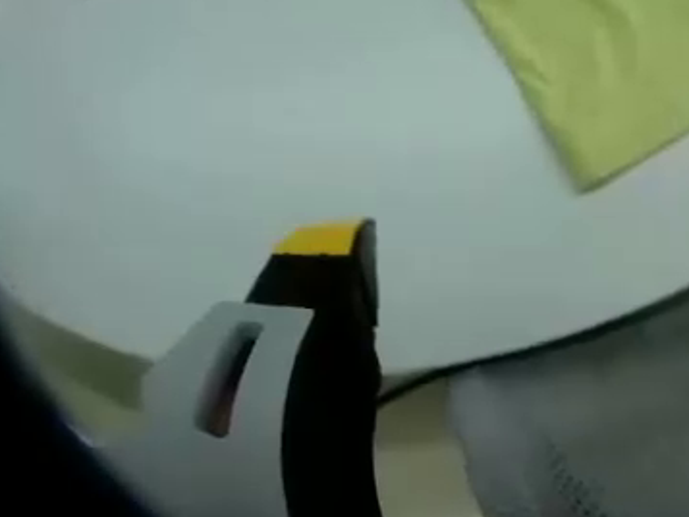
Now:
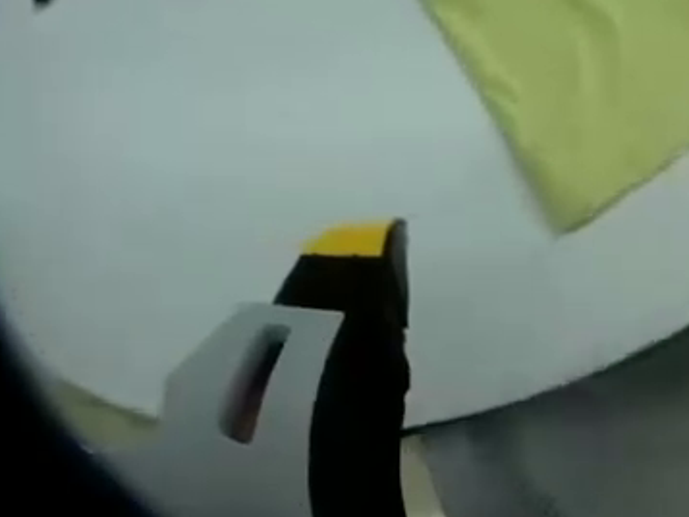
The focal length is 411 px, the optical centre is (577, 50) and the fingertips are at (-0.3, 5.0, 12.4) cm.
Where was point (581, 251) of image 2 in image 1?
[598, 211]
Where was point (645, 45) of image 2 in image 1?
[656, 39]
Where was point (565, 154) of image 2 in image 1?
[586, 128]
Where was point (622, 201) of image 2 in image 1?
[635, 169]
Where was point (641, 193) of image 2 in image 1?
[651, 163]
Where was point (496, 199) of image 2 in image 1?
[525, 164]
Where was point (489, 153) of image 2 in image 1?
[518, 126]
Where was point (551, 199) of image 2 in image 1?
[572, 164]
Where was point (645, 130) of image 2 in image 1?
[656, 111]
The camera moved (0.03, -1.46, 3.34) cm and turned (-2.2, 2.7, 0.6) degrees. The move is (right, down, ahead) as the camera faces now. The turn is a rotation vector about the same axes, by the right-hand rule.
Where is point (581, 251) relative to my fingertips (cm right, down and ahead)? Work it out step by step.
Same point in image 1: (598, 211)
Lens distortion: too large to triangulate
Depth ≈ 16.1 cm
Right of the camera ≈ 0.2 cm
Down from the camera ≈ 8.6 cm
Offset = (right, down, depth) - fingertips = (0.2, 8.6, 16.1) - (-0.3, 5.0, 12.4) = (0.5, 3.6, 3.7) cm
Between the fingers? no
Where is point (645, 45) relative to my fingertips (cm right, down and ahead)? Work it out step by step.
Same point in image 1: (656, 39)
Lens distortion: small
Without the rotation = (656, 39) rotated by (2.2, -2.7, -0.6) degrees = (636, 23)
Disparity in y = 23 - 45 = -22 px
Pixels from centre = 23 - 50 = -27 px
Depth = (focal length * move down - pixels from centre * move ahead) / disparity = (411 * (-1.46) - (-27) * 3.34) / (-22) = (-600.06 - (-90.18)) / (-22) = -509.88 / (-22) = 23.2 cm
Right of the camera = (x - centre x) * depth / focal length = (645 - 577) * 23.2 / 411 = 3.8 cm
Down from the camera = (y - centre y) * depth / focal length = (45 - 50) * 23.2 / 411 = -0.3 cm
Offset = (right, down, depth) - fingertips = (3.8, -0.3, 23.2) - (-0.3, 5.0, 12.4) = (4.1, -5.3, 10.8) cm
Between the fingers? no
